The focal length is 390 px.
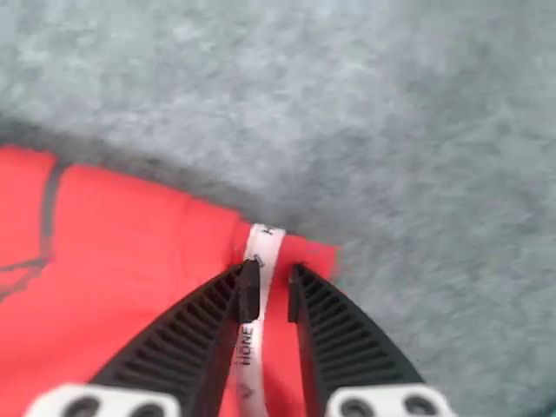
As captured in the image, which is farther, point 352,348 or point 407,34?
point 407,34

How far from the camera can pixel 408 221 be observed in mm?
134

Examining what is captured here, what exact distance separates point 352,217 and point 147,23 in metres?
0.089

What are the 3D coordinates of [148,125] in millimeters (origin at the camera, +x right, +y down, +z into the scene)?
(-45, -27, 127)

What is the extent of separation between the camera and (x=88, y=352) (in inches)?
5.24

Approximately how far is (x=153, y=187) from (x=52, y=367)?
0.071 meters

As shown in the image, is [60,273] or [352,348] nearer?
[352,348]

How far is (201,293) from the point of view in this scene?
110 millimetres

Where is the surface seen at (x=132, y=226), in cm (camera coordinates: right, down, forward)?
(-4.8, 0.5, 12.3)

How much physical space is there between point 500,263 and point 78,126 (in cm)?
15.0

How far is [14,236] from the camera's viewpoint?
0.123m

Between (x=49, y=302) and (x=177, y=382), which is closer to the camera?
(x=177, y=382)

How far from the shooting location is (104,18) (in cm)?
12.0

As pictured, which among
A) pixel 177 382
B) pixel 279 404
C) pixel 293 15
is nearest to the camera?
pixel 177 382

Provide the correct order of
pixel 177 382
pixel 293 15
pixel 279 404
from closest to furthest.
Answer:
1. pixel 177 382
2. pixel 293 15
3. pixel 279 404

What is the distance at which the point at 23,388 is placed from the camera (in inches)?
5.25

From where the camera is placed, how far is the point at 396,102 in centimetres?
12.5

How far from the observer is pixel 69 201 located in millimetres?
120

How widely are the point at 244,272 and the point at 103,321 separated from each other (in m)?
0.052

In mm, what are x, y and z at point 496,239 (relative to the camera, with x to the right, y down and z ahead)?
(73, 11, 136)

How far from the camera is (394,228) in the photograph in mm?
134

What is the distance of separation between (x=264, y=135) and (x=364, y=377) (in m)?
0.078
